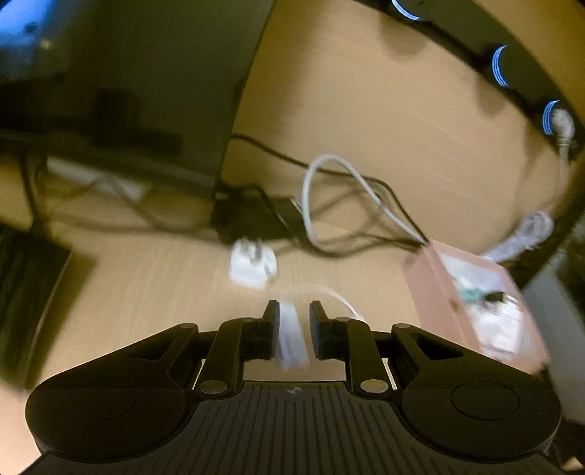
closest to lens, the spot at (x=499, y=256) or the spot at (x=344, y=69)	the spot at (x=344, y=69)
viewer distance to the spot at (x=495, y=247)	39.9 centimeters
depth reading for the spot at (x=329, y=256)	34.9 centimeters
